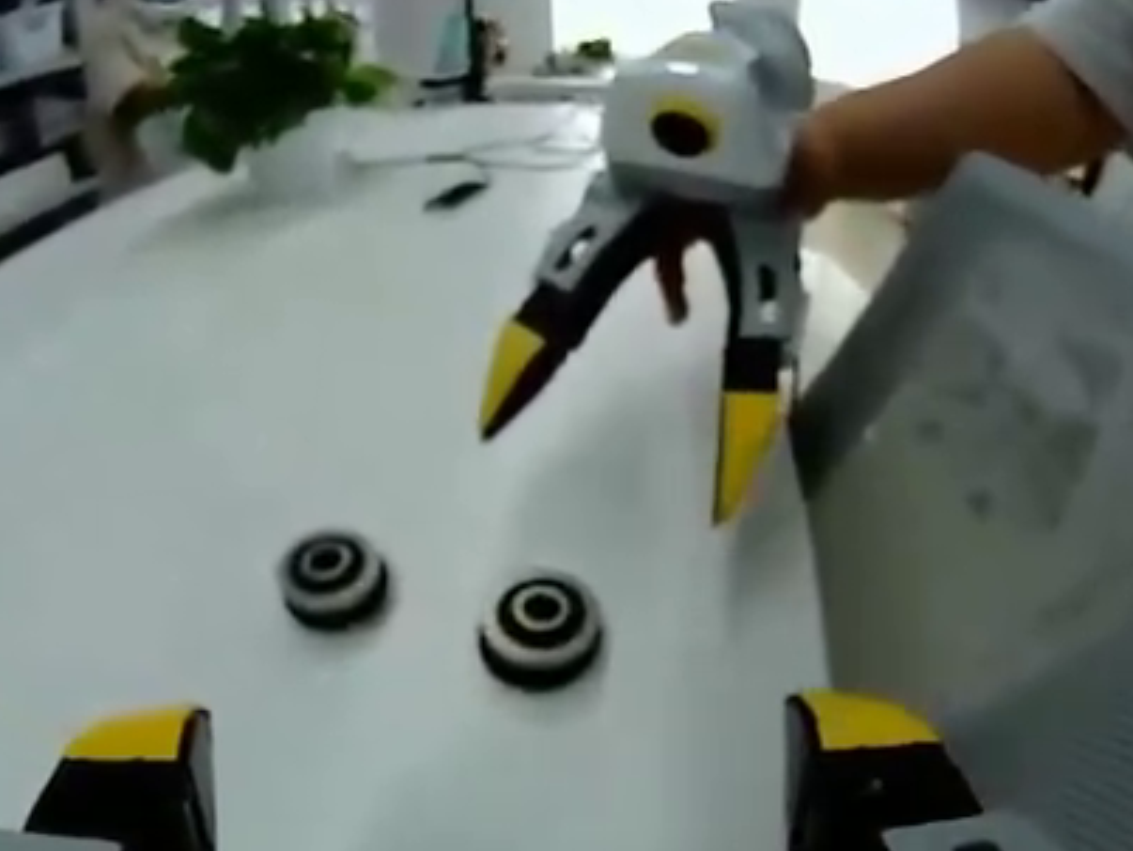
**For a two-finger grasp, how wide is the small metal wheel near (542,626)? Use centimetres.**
A gripper closing on the small metal wheel near (542,626) needs an opening of about 4.2cm.

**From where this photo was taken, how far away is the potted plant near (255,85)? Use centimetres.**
Relative to the camera, the potted plant near (255,85) sits at a depth of 66.9cm.

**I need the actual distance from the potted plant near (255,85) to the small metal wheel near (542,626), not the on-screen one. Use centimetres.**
The distance of the potted plant near (255,85) from the small metal wheel near (542,626) is about 79.3cm.

